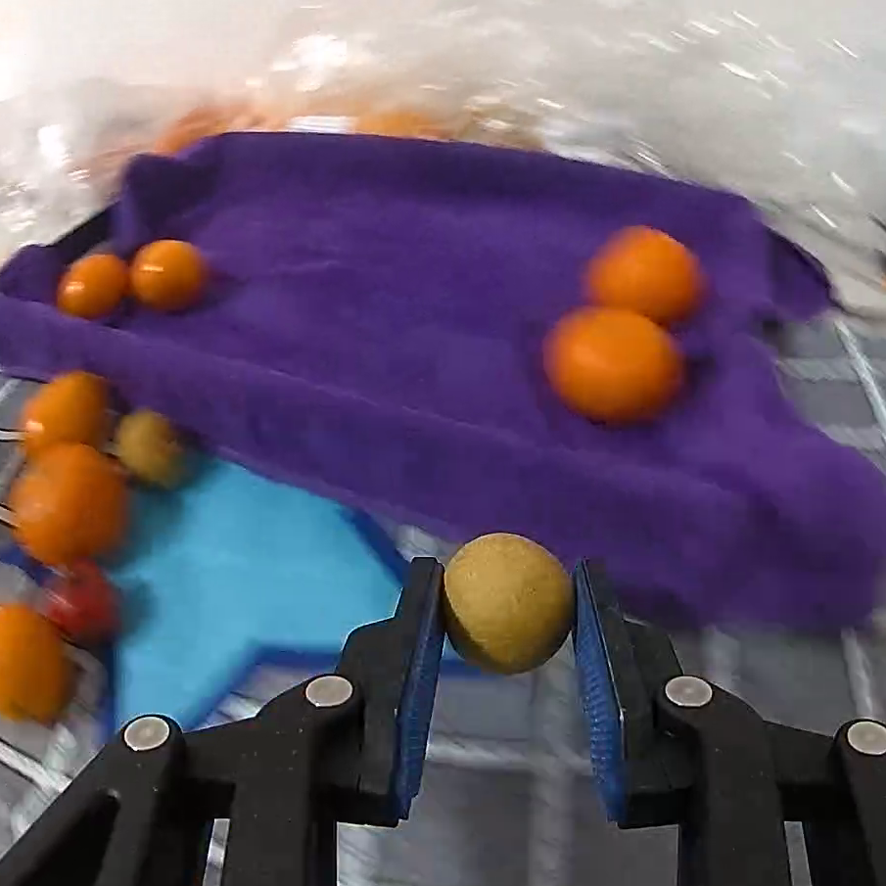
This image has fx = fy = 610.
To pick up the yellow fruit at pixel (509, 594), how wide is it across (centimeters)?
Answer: Around 2.3 cm across.
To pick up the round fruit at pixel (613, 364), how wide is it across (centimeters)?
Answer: Around 4.5 cm across.
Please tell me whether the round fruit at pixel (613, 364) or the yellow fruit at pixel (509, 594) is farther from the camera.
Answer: Looks like the round fruit.
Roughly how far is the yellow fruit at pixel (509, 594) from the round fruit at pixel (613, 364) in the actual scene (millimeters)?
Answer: roughly 102 mm
